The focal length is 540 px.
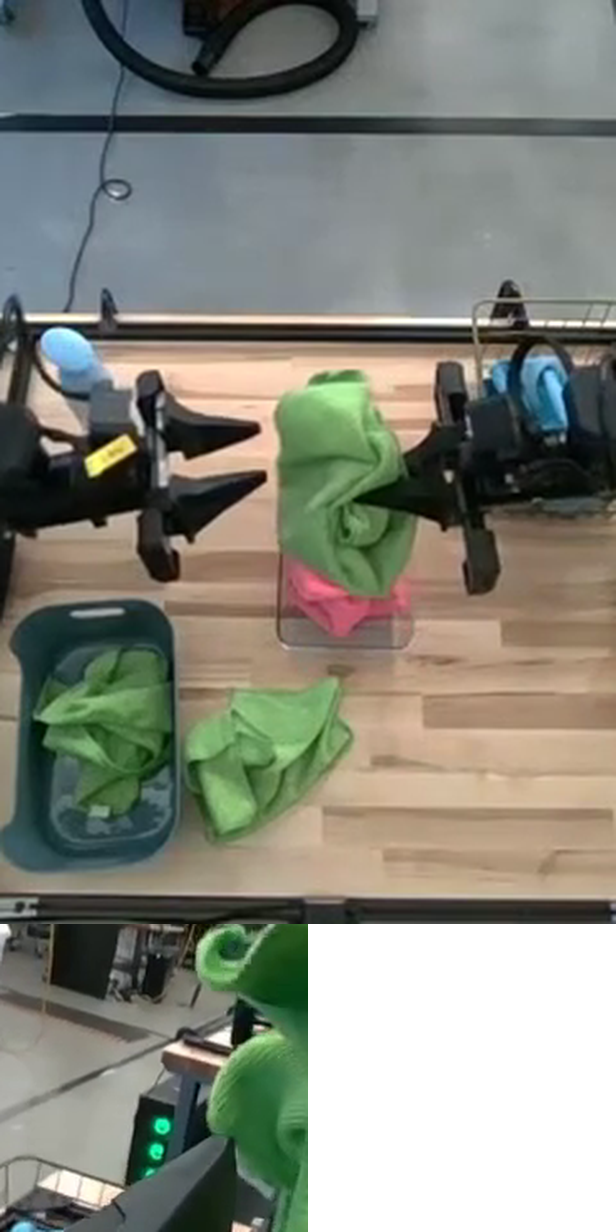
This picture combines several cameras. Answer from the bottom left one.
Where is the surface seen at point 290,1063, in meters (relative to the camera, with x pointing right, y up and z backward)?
(0.043, 0.004, -0.168)

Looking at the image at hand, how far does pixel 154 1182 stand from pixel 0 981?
6.013 metres

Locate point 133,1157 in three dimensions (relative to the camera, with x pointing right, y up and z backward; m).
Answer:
(-0.075, -0.334, -2.398)

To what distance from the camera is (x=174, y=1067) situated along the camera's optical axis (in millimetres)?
1779

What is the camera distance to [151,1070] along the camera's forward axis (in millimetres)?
4282

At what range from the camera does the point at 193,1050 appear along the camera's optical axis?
182.0 cm

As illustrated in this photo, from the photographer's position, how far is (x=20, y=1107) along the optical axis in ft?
10.897

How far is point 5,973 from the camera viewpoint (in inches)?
239.22

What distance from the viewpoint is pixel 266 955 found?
0.154 metres

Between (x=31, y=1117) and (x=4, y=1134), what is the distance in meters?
0.247

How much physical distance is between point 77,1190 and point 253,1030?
0.657 m

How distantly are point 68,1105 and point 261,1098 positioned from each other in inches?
130.11

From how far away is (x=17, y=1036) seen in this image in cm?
442.6

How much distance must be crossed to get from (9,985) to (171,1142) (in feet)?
13.594

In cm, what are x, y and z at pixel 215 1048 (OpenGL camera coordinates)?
(21.1, 10.1, -188.9)

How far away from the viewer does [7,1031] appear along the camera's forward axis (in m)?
4.514

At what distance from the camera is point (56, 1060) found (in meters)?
4.125
